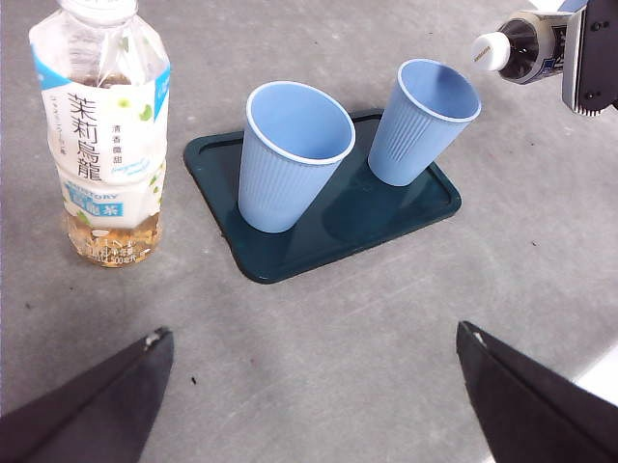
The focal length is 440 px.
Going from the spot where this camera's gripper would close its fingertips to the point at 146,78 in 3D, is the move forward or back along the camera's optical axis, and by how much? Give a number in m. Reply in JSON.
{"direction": "forward", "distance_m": 0.092}

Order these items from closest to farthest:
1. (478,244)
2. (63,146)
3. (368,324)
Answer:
(63,146)
(368,324)
(478,244)

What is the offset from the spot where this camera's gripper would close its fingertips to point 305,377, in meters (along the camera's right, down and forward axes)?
(-0.009, 0.080, 0.208)

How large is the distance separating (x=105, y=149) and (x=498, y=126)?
53.8cm

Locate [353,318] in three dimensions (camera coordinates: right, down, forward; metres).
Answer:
(0.032, 0.074, 0.372)

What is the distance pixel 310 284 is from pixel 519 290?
0.743 ft

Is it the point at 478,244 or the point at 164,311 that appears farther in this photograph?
the point at 478,244

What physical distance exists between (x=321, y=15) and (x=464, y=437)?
0.559 metres

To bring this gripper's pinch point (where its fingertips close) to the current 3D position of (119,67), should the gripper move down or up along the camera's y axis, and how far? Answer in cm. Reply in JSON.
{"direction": "up", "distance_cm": 10.8}

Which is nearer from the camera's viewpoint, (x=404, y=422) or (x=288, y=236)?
(x=404, y=422)

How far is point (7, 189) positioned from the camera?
0.338 metres

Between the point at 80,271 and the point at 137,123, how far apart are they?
0.152m

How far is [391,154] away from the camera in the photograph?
438 mm

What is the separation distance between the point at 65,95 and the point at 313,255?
0.764ft

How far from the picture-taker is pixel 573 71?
322 millimetres

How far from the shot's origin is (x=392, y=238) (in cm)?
43.2

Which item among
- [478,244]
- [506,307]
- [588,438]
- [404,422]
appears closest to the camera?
[588,438]

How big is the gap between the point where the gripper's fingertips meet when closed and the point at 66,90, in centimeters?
16.9

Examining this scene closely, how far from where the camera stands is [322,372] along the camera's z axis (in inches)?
13.28

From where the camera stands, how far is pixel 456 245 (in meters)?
0.459

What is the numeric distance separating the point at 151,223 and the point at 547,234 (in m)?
0.437

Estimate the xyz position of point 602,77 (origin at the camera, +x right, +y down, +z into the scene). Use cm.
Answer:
(20.8, -11.3, 31.9)

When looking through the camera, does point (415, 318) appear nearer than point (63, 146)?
No

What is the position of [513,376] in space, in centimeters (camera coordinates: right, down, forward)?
(4.1, 3.0, 9.1)

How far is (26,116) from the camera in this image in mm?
381

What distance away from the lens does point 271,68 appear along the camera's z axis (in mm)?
525

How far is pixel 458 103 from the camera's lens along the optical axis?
0.434m
